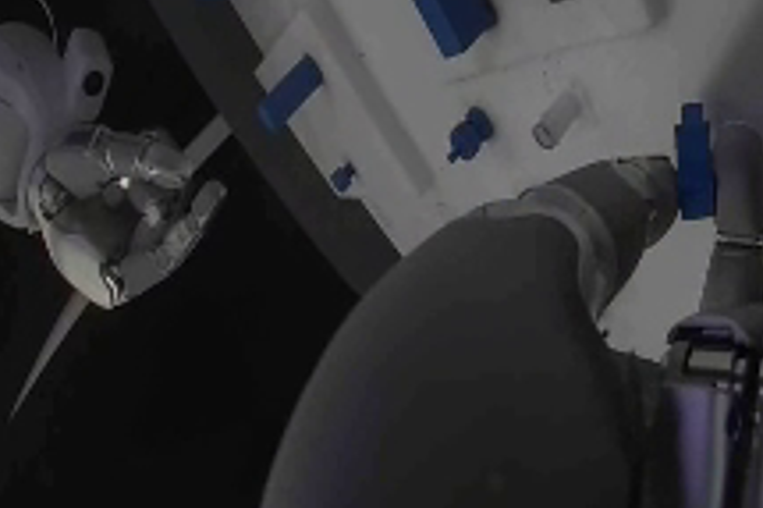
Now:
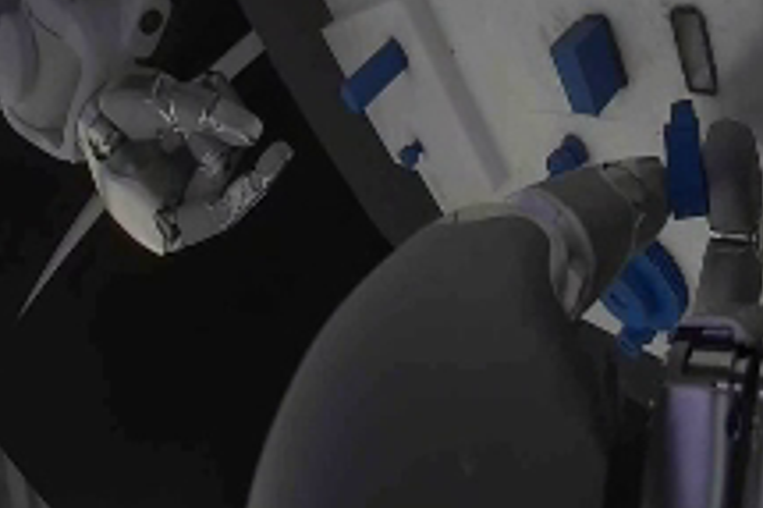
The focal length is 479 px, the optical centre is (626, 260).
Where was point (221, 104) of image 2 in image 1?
[153, 148]
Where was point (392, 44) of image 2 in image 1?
[306, 60]
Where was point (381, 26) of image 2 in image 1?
[295, 44]
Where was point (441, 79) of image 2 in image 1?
[355, 87]
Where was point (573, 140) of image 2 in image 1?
[475, 112]
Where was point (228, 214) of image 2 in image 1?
[169, 260]
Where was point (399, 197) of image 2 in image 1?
[355, 239]
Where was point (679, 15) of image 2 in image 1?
out of view
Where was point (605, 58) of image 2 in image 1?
out of view
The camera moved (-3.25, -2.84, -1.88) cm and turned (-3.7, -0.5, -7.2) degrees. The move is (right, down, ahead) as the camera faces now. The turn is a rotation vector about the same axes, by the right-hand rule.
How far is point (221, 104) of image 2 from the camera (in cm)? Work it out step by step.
In image 1: (153, 148)
Lens distortion: too large to triangulate
Depth by eye ≈ 22.8 cm
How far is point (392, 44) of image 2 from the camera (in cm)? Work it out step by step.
In image 1: (306, 60)
Lens distortion: too large to triangulate
Depth by eye ≈ 23.0 cm
